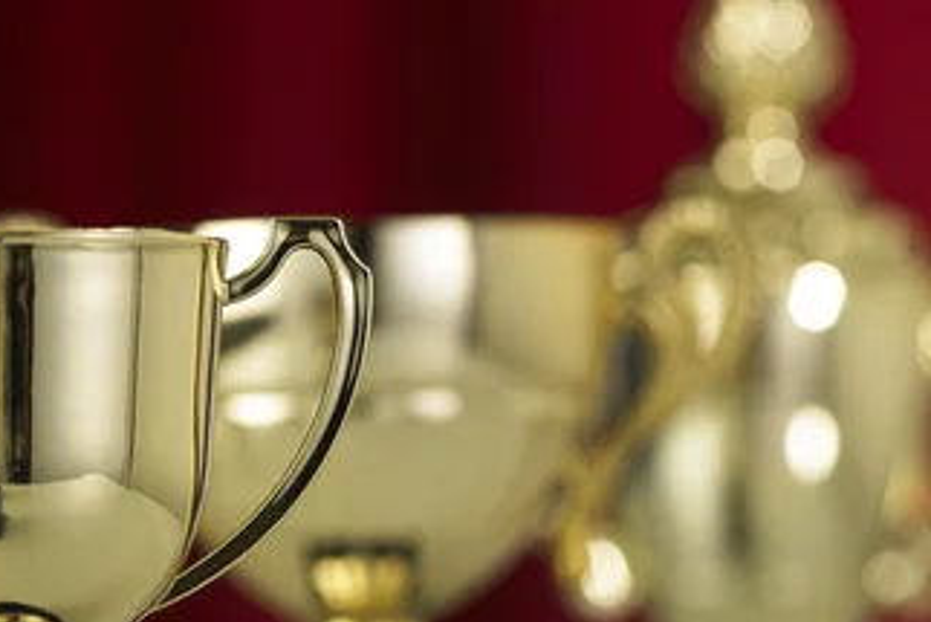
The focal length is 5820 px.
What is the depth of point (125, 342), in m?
1.103
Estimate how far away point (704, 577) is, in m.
1.536
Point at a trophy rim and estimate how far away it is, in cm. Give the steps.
Location: (440, 215)
Edge pixels: (192, 227), (620, 221)
Size in the image = sqrt((620 - 192)^2 + (227 - 221)^2) = 428 px
True size: about 9.8 cm
Depth = focal length * true size / size in the image = 5820 * 9.8 / 428 = 133.3 cm
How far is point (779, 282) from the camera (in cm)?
151.3
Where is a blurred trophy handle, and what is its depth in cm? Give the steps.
Location: (663, 392)
Edge pixels: (576, 611), (715, 201)
Size in the image = sqrt((715 - 576)^2 + (611 - 201)^2) = 433 px
True size: about 10.4 cm
Depth = focal length * true size / size in the image = 5820 * 10.4 / 433 = 139.8 cm
